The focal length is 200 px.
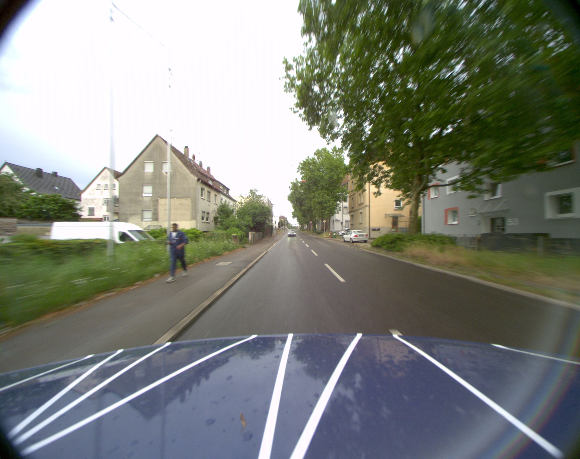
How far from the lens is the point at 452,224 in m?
18.8

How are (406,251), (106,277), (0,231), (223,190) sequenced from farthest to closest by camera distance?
(223,190), (0,231), (406,251), (106,277)

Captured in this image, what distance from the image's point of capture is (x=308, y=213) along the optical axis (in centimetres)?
6373

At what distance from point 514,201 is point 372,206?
18.7 meters

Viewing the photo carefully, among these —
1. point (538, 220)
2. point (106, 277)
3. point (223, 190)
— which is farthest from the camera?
point (223, 190)

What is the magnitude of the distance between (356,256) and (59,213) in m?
30.3

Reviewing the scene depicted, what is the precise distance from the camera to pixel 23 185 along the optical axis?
2398 cm

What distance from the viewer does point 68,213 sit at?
22.5 m

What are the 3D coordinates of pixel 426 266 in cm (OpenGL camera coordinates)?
(512, -130, -771)

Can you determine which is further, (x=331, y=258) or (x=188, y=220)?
(x=188, y=220)

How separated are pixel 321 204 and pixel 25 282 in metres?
31.5

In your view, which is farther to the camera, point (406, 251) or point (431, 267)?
point (406, 251)

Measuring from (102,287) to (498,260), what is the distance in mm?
11363

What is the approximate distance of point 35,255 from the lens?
253 inches

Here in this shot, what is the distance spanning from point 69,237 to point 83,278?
12.5 m

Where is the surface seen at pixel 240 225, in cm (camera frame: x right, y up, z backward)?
(-575, 70, -2333)

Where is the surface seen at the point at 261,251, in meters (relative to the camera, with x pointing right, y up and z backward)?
(-2.23, -1.49, -15.50)

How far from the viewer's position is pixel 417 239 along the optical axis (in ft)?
31.3

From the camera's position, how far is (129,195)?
23.3 metres

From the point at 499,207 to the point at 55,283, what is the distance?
73.8ft

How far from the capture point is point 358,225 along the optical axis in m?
35.8

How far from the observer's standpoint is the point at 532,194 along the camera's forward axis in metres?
12.3

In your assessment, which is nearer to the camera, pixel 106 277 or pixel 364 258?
pixel 106 277
